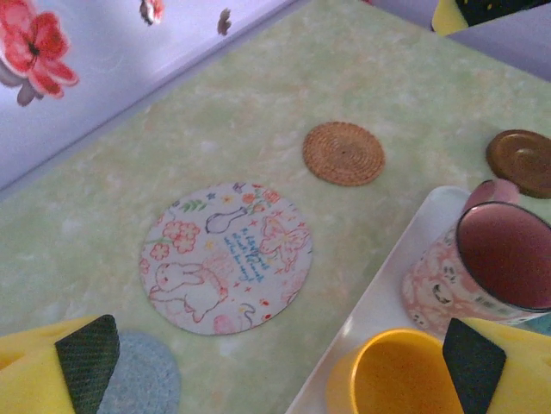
If the gripper closed right now aiming at the yellow cup at pixel column 405, row 375, on which side of the yellow cup at pixel column 405, row 375, from the camera's view, would the gripper close, left or right? Answer: left
Which way, right or left, would I slide the gripper in a photo edit to move it toward the yellow cup at pixel column 405, row 375? Answer: right
